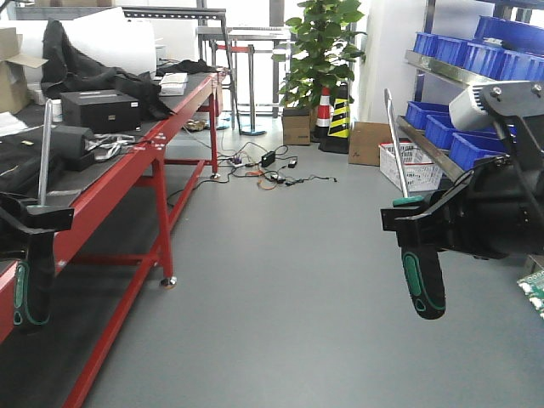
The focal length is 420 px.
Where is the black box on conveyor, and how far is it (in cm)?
(104, 110), 164.8 cm
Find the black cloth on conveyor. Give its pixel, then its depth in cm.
(67, 64), 219.4 cm
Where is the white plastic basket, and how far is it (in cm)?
(422, 172), 311.4 cm
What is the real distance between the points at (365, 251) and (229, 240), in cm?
78.8
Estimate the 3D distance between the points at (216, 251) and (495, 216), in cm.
213.8
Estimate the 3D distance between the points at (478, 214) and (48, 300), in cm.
34.9
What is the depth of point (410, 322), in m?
1.87
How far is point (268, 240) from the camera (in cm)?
245.5
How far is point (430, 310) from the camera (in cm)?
36.2
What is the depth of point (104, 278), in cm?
217.2
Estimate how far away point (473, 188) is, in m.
0.29
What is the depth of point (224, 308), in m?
1.93
